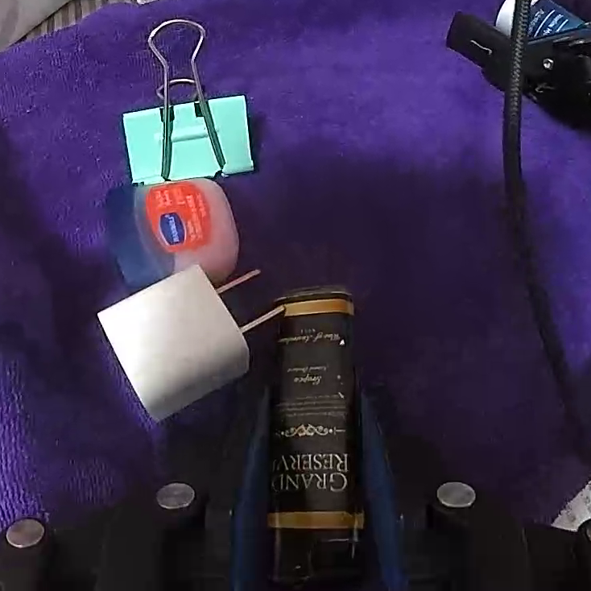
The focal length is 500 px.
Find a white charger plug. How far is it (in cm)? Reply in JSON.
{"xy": [175, 341], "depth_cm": 10.7}
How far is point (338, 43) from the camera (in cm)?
20.7
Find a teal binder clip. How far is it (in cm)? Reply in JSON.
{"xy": [191, 132], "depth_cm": 15.2}
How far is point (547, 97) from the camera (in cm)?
20.1
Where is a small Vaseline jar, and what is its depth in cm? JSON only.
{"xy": [179, 224], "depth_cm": 12.9}
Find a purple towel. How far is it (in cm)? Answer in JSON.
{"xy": [400, 167], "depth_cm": 17.6}
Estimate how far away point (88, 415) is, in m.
0.11
